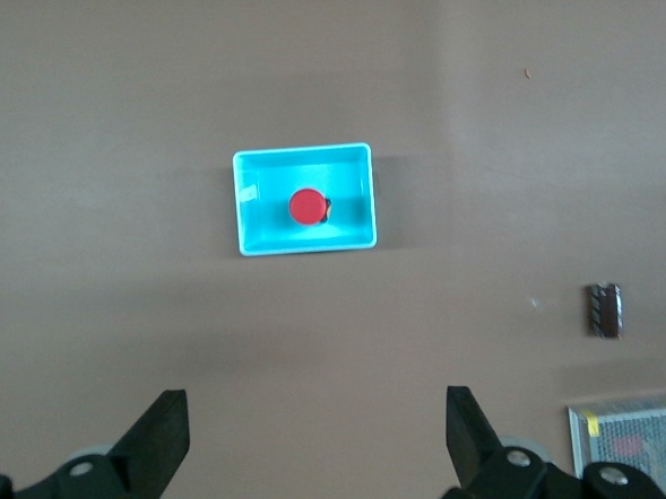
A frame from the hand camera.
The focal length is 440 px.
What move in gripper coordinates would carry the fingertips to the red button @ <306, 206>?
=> 3.1 centimetres to the left, 6.5 centimetres up, 28.8 centimetres forward
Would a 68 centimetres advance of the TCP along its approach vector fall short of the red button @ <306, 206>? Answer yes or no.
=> no
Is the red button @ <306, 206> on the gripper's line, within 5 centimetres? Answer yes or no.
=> no
